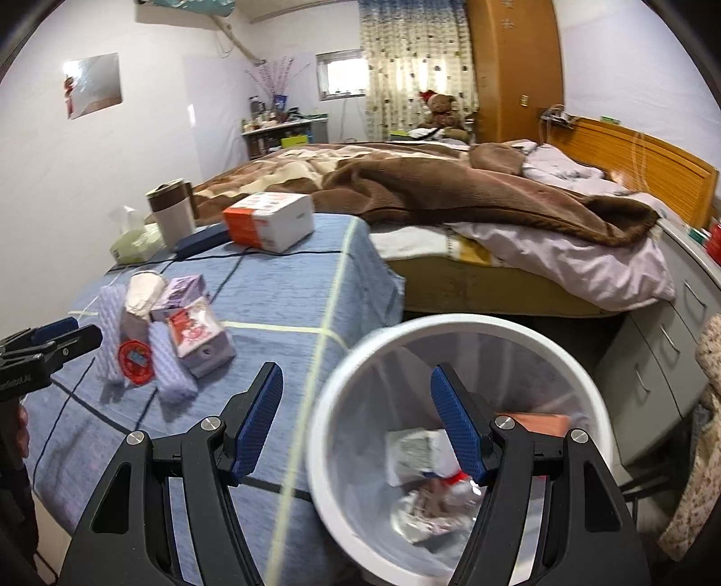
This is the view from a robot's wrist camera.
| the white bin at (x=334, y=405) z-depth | 19.7 centimetres |
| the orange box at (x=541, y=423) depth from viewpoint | 19.4 centimetres |
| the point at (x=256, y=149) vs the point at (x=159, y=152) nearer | The point at (x=159, y=152) |
